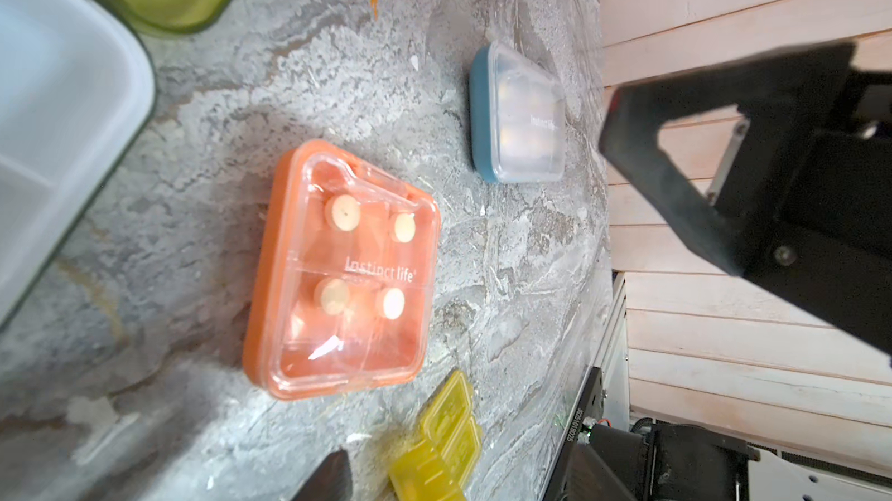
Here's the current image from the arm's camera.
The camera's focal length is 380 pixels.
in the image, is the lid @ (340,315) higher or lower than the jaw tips The lid @ (340,315) is higher in the image.
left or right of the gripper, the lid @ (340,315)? Left, no doubt.
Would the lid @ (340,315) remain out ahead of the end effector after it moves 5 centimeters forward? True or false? False
